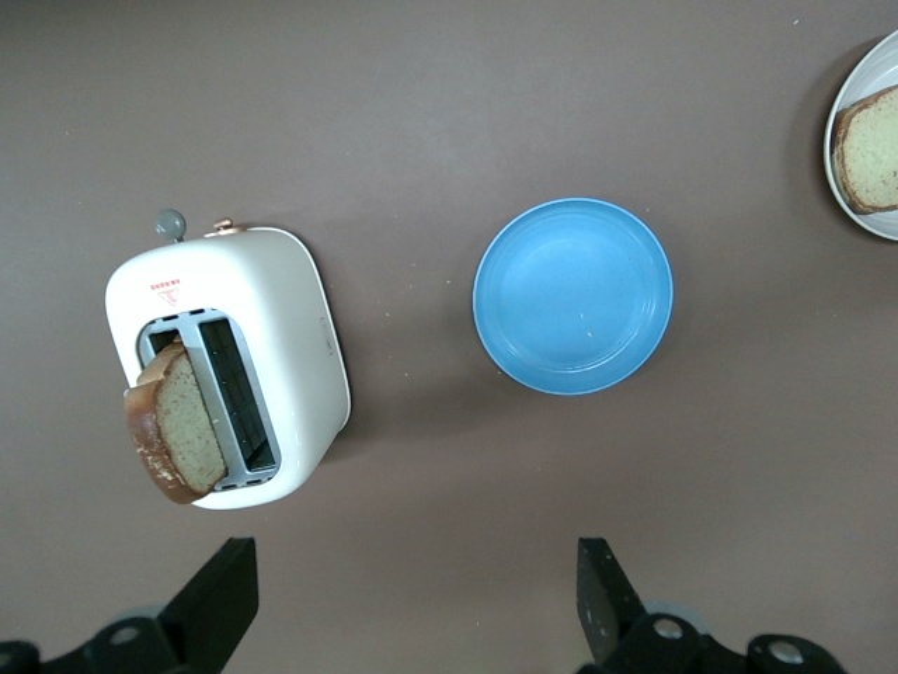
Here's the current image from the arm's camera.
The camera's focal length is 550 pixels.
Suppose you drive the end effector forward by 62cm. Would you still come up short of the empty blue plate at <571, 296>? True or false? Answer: false
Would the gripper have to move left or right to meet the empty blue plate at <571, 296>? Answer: right
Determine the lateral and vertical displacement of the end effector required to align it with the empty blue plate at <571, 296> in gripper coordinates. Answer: 13.0cm right, 7.4cm up
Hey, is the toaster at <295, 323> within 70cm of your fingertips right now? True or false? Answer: true
